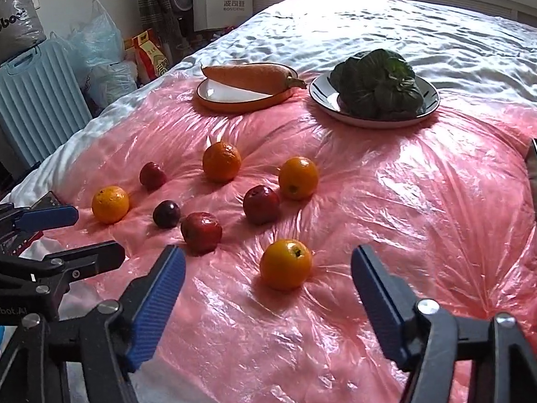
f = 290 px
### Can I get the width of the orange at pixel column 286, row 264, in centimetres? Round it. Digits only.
4

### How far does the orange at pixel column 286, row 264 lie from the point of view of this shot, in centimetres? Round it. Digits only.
19

